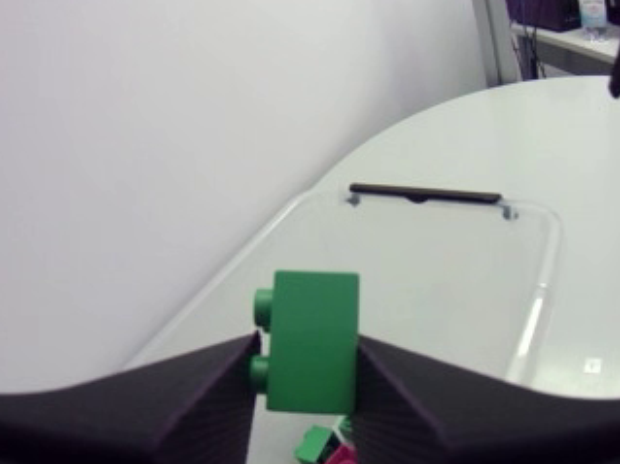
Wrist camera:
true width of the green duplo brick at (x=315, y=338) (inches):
0.8
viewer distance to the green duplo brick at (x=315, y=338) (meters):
0.091
